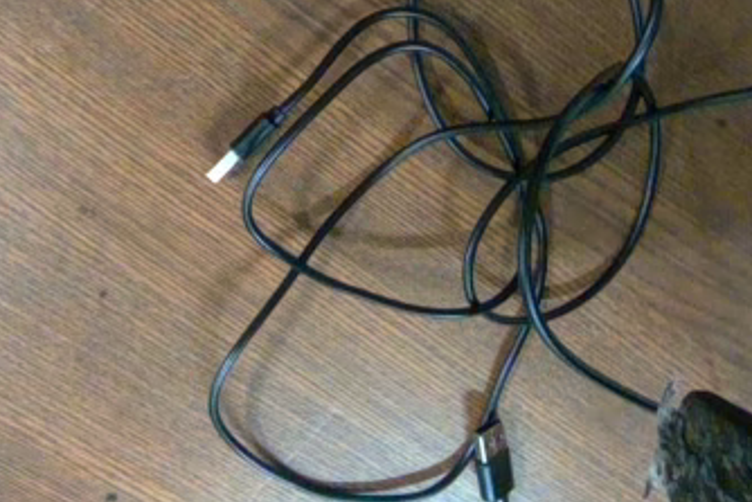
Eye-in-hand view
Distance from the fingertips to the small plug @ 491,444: 20.6 cm.
